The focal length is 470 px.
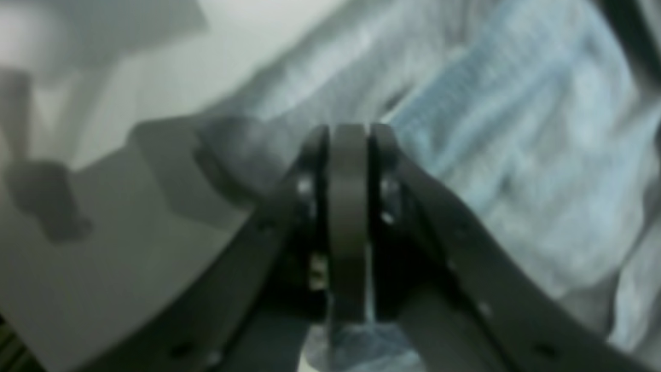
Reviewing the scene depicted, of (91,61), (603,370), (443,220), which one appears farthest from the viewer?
(91,61)

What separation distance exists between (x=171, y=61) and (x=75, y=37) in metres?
0.032

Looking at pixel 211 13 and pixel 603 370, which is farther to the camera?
pixel 211 13

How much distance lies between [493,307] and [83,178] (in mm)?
171

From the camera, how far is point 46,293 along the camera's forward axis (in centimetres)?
19.1

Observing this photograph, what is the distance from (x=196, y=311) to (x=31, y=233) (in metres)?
0.152

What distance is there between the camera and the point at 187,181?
191 mm

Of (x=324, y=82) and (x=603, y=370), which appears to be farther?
(x=324, y=82)

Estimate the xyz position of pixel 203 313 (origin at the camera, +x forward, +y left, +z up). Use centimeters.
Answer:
(6.5, 1.7, -1.7)

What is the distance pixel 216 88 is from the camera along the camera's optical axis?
19.1 centimetres

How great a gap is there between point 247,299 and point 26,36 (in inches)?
6.30

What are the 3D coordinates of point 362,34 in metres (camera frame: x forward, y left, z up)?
(0.187, -0.014, 0.061)

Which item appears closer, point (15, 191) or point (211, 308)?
point (211, 308)

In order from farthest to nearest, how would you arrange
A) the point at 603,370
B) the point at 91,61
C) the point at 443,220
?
the point at 91,61, the point at 443,220, the point at 603,370

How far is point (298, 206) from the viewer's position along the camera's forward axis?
8.8 centimetres

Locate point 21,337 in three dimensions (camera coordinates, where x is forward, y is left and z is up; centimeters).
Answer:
(19.2, 11.5, -5.7)

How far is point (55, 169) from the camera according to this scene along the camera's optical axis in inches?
7.31

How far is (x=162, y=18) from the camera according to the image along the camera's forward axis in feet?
0.605

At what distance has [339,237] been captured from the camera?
9.1 centimetres

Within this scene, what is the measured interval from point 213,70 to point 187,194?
0.050 m

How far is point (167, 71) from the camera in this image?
0.615 ft

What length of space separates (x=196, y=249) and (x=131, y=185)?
0.113ft

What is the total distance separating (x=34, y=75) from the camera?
18.0cm
